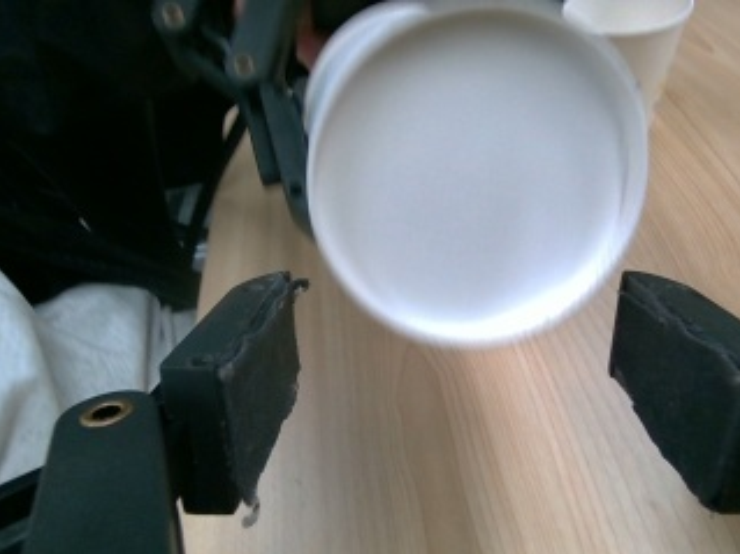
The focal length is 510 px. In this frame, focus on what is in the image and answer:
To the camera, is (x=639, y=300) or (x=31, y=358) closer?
(x=639, y=300)

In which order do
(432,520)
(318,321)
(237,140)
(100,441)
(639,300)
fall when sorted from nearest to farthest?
(100,441)
(639,300)
(432,520)
(318,321)
(237,140)

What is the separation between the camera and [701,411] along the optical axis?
0.226ft

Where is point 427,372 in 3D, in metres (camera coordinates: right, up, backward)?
(0.030, -0.048, -0.254)

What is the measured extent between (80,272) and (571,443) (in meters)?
0.316

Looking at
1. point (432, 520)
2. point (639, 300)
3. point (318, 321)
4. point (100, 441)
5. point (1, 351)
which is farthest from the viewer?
point (318, 321)

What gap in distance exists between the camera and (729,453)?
0.064 m

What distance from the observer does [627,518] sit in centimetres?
18.8

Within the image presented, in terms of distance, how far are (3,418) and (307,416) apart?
0.126 metres

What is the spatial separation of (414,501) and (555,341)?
102mm

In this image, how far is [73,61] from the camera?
0.944 ft

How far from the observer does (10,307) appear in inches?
9.62

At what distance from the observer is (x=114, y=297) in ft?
1.093

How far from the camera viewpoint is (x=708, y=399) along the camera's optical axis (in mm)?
67

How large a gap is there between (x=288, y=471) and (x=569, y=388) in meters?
0.137

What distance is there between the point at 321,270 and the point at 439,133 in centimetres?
21.9

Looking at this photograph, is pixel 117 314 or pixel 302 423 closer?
pixel 302 423

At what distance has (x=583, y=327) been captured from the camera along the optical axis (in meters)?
0.246

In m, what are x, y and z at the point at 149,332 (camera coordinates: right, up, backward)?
(-0.135, -0.034, -0.325)

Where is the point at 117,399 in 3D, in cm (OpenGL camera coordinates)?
(-3.4, -1.7, -7.1)

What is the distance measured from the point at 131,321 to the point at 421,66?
27.0cm

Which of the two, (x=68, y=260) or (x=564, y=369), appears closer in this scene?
(x=564, y=369)

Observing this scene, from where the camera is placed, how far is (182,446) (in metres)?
0.070
